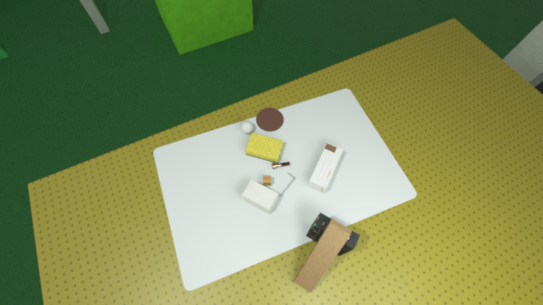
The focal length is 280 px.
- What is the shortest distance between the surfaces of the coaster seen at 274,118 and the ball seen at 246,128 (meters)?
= 0.020
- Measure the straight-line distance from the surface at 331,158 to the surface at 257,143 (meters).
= 0.212
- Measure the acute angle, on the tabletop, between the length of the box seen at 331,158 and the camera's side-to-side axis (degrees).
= 64
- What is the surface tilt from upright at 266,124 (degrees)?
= 90
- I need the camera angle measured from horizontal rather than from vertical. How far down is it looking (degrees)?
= 63
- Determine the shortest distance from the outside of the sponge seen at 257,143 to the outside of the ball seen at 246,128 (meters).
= 0.009
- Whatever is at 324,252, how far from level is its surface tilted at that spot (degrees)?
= 53
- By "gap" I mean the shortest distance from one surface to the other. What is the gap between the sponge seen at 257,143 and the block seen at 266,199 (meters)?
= 0.084
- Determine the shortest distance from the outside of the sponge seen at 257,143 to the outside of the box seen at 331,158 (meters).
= 0.104
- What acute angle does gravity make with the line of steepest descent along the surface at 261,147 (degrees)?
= 90
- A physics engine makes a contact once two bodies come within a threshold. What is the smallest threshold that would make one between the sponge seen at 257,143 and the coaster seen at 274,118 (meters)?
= 0.031
